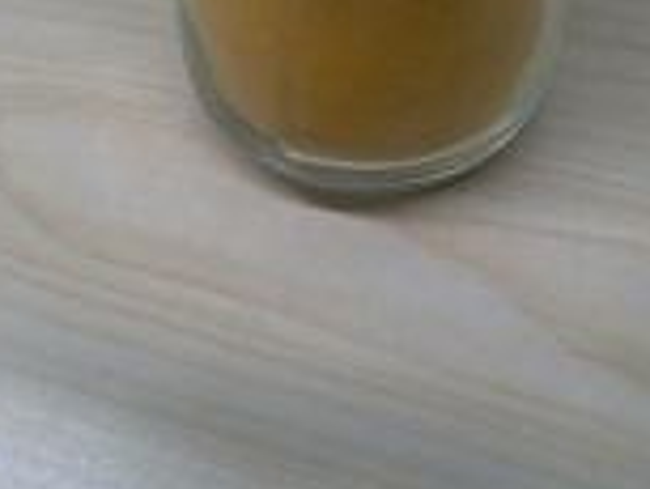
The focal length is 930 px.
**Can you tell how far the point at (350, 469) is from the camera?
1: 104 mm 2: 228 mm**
1

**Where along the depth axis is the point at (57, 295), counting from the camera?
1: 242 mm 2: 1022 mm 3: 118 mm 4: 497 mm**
3

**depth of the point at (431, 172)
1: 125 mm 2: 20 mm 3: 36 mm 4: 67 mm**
1

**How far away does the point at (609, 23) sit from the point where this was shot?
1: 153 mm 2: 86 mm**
1

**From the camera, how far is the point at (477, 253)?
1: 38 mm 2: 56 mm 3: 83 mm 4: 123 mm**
4

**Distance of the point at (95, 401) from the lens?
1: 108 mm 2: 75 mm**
1

